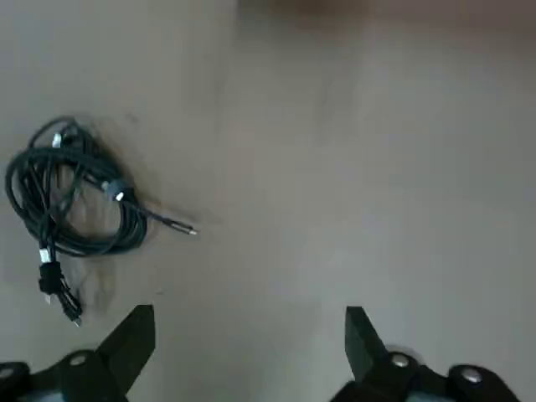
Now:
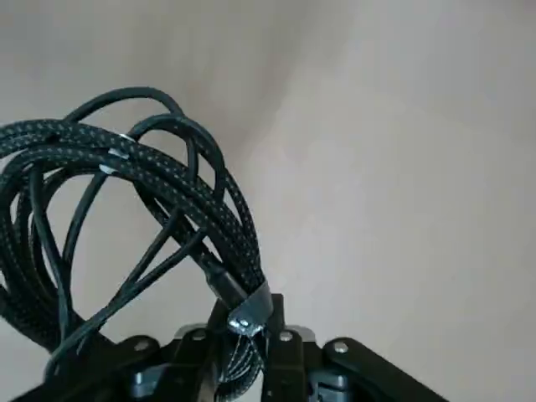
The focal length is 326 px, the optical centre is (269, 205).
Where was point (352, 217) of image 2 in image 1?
[386, 321]
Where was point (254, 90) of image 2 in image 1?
[255, 204]
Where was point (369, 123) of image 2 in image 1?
[385, 221]
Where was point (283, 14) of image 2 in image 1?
[273, 129]
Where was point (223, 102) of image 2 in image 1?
[226, 221]
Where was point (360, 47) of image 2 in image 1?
[359, 147]
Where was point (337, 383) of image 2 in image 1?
on the gripper
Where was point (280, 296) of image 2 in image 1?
on the gripper
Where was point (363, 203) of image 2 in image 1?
[396, 304]
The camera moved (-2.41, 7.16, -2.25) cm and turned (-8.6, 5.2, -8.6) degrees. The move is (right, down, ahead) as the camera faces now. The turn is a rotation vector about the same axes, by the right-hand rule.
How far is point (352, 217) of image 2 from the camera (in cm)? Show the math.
In image 1: (386, 321)
Lens distortion: small
With the camera's turn undone = (386, 321) rotated by (8.6, -5.2, 8.6) degrees = (336, 279)
Parallax in y = 279 - 217 = 62 px
Pixels from centre = 279 - 205 = 74 px
Depth = (focal length * move down - pixels from centre * move ahead) / parallax = (326 * 7.16 - 74 * (-2.25)) / 62 = (2334.16 - (-166.5)) / 62 = 2500.66 / 62 = 40.3 cm
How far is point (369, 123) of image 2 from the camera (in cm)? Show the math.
In image 1: (385, 221)
Lens distortion: small
With the camera's turn undone = (385, 221) rotated by (8.6, -5.2, 8.6) degrees = (353, 187)
Parallax in y = 187 - 123 = 64 px
Pixels from centre = 187 - 205 = -18 px
Depth = (focal length * move down - pixels from centre * move ahead) / parallax = (326 * 7.16 - (-18) * (-2.25)) / 64 = (2334.16 - 40.5) / 64 = 2293.66 / 64 = 35.8 cm
